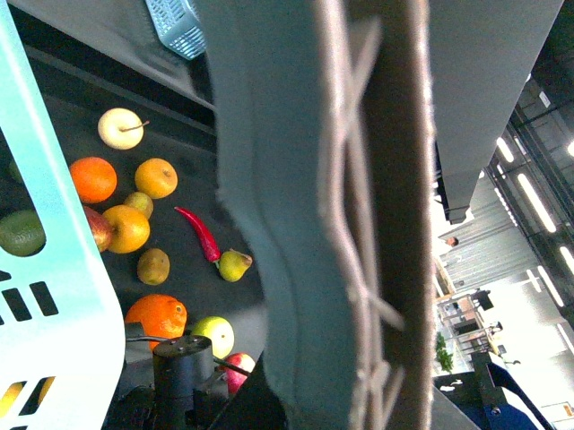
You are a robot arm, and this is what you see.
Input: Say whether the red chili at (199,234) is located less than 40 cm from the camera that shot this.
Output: No
